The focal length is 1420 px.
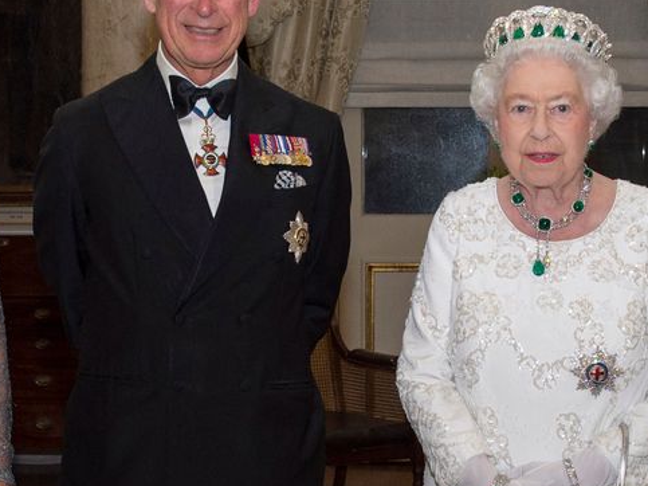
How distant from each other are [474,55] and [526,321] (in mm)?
5268

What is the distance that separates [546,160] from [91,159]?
841mm

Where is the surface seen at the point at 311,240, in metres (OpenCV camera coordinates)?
(-0.02, 0.00, 2.76)

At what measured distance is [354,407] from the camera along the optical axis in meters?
6.48

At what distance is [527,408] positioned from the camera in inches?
101

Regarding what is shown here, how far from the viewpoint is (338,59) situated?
24.5 ft

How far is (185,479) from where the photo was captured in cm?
259

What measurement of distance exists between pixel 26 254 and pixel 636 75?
3331mm

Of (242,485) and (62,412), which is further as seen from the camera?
(62,412)

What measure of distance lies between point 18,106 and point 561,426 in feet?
18.1

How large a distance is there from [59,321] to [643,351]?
472 centimetres

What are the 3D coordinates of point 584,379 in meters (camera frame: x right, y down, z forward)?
(0.47, 0.25, 2.54)

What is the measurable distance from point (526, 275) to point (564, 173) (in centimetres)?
20

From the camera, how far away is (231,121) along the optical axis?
2678mm

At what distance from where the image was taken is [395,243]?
25.8 feet

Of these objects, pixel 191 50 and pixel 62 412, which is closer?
pixel 191 50

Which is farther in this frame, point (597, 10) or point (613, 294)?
point (597, 10)

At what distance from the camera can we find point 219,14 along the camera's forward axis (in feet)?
8.69

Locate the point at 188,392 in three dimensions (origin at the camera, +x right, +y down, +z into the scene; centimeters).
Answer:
(-25, 27, 260)

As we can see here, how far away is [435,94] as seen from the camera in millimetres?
7767

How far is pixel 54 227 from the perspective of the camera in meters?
2.69
